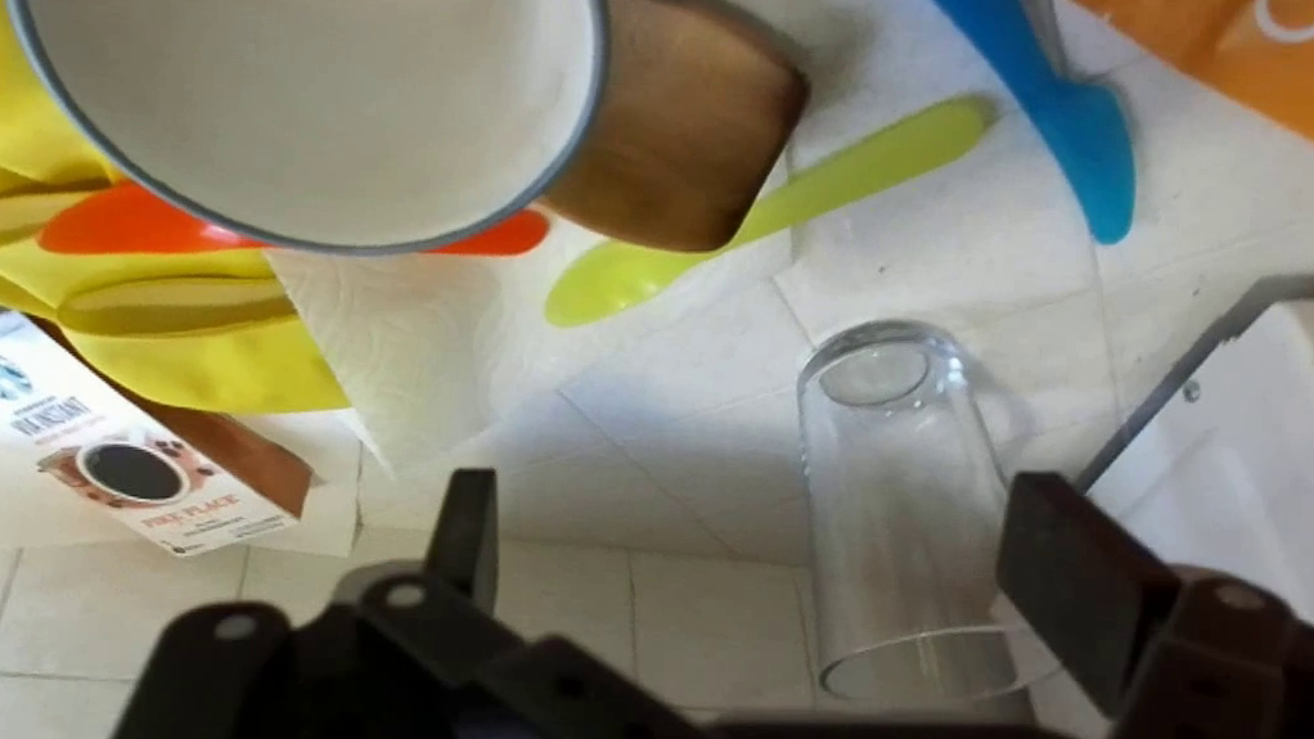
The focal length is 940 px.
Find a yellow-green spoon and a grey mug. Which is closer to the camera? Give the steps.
Yellow-green spoon: at (806, 202), depth ≈ 31.5 cm
Grey mug: at (305, 84), depth ≈ 17.8 cm
Depths: 17.8 < 31.5
Answer: grey mug
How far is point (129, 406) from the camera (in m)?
0.38
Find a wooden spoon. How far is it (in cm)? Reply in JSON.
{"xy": [691, 122], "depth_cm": 26.6}
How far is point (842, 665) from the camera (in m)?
0.34
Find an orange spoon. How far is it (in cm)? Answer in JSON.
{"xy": [139, 224], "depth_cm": 25.4}
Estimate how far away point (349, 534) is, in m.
0.51
